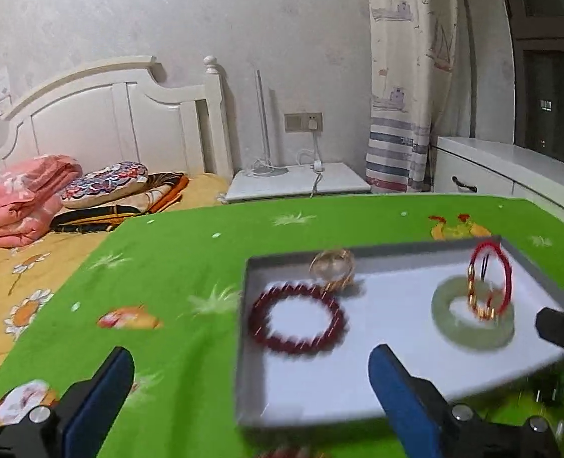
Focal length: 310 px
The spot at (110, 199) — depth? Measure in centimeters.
99.4 cm
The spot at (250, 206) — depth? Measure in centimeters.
50.4 cm
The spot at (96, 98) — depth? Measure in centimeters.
122.4 cm
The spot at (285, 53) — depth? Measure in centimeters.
125.1 cm
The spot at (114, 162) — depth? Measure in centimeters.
136.8 cm
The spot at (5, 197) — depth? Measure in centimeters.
90.5 cm
